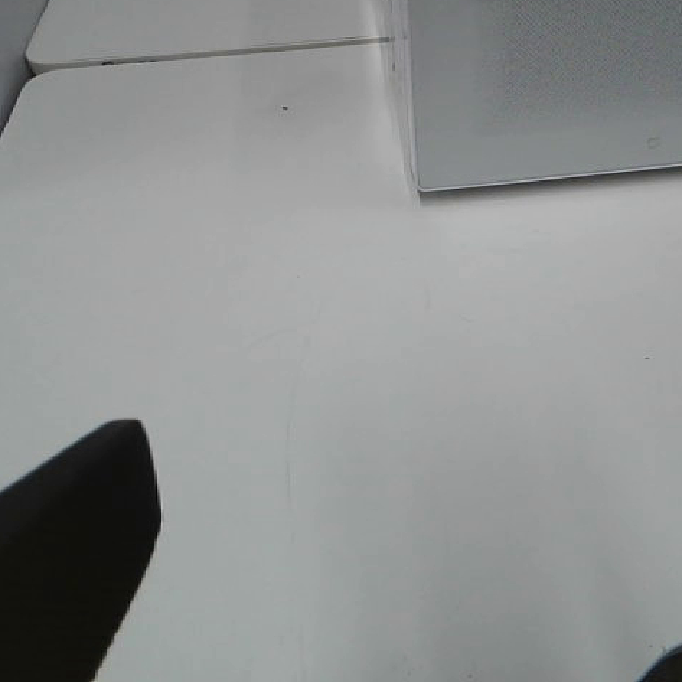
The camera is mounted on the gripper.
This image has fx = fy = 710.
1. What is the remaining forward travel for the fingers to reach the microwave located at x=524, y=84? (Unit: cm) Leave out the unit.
38.1
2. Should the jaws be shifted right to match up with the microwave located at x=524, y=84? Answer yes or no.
Yes.
